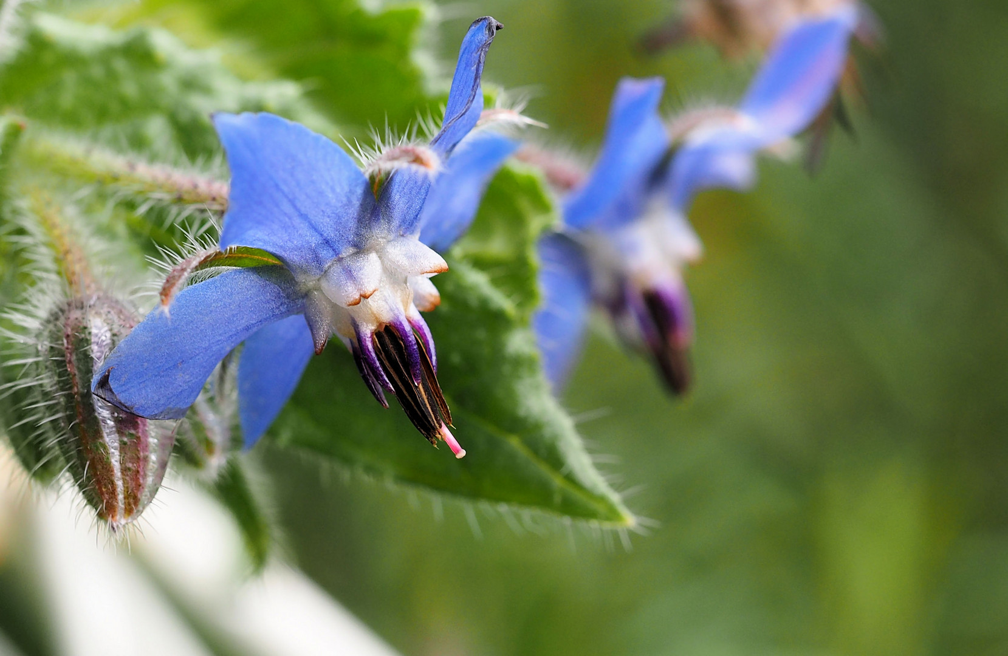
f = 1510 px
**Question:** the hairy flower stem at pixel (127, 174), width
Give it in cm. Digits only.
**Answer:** 0.2

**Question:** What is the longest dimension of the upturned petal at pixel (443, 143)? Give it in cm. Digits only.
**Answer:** 1.1

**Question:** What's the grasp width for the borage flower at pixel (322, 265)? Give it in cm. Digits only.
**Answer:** 2.5

